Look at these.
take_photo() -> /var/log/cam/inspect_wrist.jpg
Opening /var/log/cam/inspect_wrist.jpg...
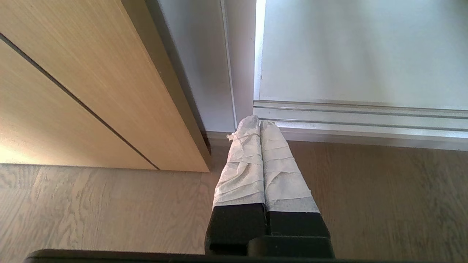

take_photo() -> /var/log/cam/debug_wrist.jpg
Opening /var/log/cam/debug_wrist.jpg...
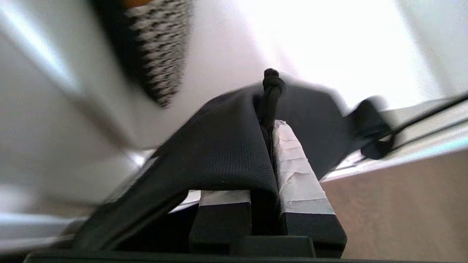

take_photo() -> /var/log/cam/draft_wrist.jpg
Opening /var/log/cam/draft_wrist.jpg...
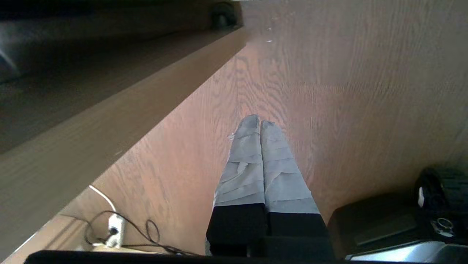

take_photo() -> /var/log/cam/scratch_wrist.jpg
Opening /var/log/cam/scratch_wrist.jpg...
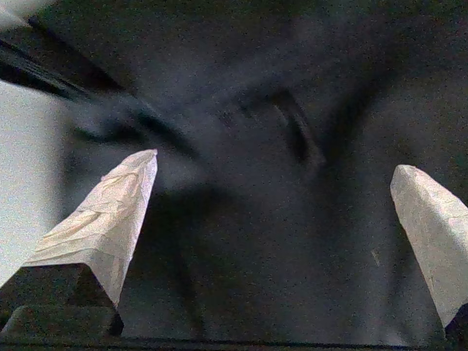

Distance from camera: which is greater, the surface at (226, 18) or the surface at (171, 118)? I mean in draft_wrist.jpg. surface at (171, 118)
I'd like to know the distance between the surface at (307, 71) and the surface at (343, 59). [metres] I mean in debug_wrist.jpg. 0.100
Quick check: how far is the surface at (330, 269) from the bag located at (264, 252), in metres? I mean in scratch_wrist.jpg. 0.052
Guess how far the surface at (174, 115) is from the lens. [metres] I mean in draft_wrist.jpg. 0.640
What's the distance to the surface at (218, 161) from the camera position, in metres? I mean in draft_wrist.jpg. 0.679
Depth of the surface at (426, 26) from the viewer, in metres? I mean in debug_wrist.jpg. 0.596
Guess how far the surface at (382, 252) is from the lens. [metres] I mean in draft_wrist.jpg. 0.538
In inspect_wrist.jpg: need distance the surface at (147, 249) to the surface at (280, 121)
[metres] 0.483
